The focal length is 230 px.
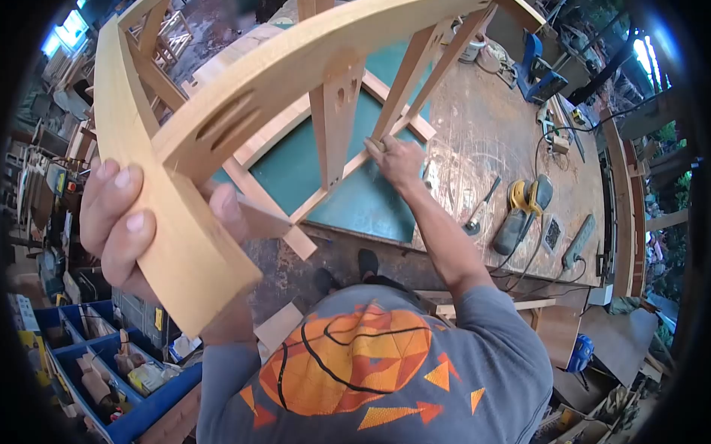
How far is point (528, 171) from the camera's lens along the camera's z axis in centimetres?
63.5

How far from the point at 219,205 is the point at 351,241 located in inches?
48.87

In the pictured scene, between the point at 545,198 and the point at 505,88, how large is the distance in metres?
0.530

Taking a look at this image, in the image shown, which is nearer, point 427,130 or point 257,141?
point 257,141

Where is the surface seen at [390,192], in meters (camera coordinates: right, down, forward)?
(0.083, -0.069, 0.538)

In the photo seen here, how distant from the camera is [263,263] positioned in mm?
1347

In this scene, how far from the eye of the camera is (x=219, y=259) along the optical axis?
138.9 cm

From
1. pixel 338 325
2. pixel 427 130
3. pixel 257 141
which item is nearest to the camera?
pixel 338 325

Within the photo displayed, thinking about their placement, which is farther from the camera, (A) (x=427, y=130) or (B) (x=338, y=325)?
(A) (x=427, y=130)

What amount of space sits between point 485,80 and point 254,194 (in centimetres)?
90.9

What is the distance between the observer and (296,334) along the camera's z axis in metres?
0.319

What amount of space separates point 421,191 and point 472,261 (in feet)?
0.535

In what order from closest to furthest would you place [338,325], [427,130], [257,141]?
[338,325]
[257,141]
[427,130]

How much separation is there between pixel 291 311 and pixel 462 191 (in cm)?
99.6

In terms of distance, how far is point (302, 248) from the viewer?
481mm

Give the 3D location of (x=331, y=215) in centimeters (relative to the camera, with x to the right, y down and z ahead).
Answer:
(-5.4, -1.4, 52.0)

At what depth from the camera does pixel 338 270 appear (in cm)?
132.6

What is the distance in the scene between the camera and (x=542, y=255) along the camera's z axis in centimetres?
60.3

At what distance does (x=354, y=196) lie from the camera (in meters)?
0.530

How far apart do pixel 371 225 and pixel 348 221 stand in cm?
5.4

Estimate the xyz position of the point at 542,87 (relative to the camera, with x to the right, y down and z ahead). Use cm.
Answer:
(73.4, -52.1, 56.2)

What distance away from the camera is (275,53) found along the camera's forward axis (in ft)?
0.267
